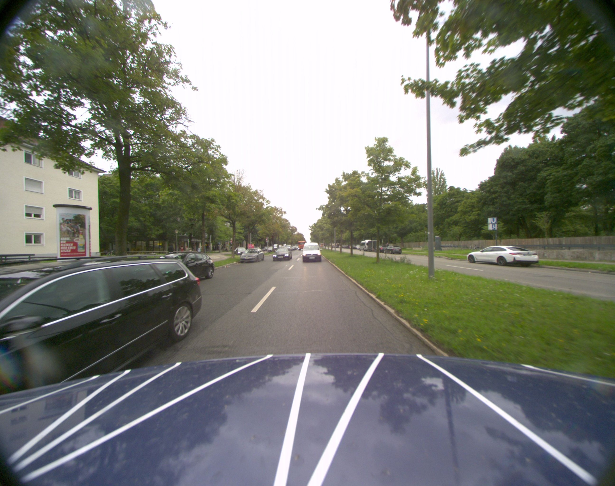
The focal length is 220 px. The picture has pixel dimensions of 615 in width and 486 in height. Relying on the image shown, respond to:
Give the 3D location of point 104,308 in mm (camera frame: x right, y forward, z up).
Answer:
(-2329, 2468, -717)

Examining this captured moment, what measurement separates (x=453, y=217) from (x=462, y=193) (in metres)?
7.29

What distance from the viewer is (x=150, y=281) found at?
330cm

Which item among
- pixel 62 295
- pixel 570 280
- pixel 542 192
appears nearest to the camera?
pixel 62 295

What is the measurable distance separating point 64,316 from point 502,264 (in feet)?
69.2

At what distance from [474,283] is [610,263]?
14.5m

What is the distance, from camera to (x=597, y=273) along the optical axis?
38.8ft

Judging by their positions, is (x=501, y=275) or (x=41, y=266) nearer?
(x=501, y=275)

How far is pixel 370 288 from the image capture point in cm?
692

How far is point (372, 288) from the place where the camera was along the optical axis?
689 cm

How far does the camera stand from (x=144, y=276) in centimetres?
324

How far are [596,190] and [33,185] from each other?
63151 millimetres

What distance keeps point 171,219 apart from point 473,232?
62289 millimetres

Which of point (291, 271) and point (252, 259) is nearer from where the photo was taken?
point (291, 271)

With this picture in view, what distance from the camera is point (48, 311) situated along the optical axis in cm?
270

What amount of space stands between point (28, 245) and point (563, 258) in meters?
49.5

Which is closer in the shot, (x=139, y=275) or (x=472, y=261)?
(x=139, y=275)

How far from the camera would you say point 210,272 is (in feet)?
37.1

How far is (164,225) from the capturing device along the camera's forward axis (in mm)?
39356

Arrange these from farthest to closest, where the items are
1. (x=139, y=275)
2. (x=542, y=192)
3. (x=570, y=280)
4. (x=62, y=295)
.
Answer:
(x=542, y=192)
(x=570, y=280)
(x=139, y=275)
(x=62, y=295)

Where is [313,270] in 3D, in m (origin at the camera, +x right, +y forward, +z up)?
(0.30, 13.74, -1.62)

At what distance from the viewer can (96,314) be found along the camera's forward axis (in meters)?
2.43

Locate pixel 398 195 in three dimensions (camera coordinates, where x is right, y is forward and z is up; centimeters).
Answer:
(490, 1185, 271)
